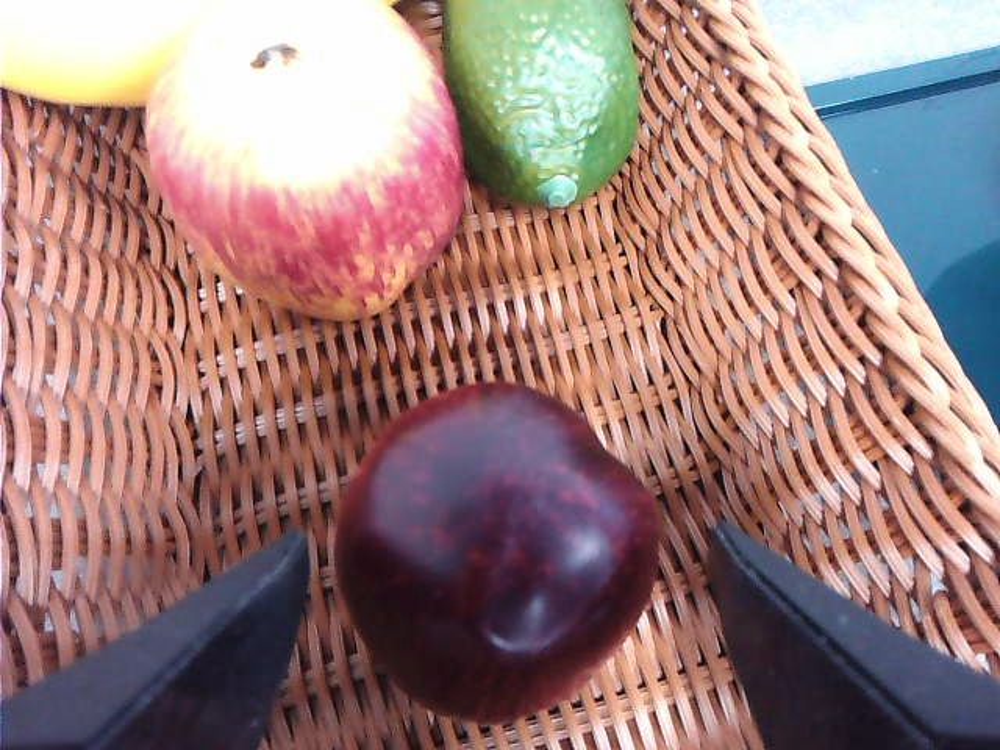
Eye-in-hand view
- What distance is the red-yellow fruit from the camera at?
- approx. 5.6 inches
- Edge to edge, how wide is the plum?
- approx. 2.2 inches
